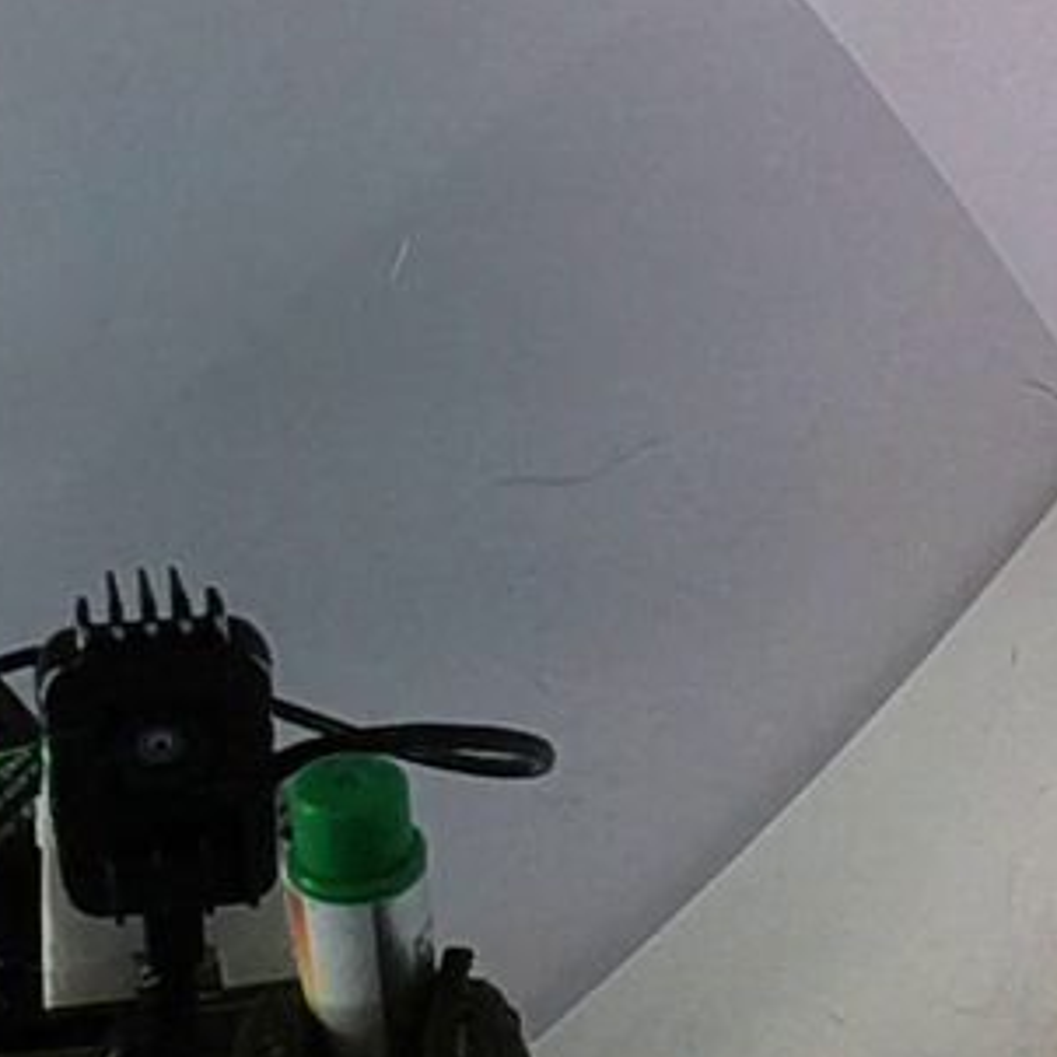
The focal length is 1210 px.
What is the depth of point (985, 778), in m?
0.62
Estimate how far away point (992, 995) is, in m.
0.47
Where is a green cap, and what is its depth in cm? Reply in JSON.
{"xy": [362, 848], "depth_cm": 7.8}
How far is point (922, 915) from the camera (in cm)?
56.7
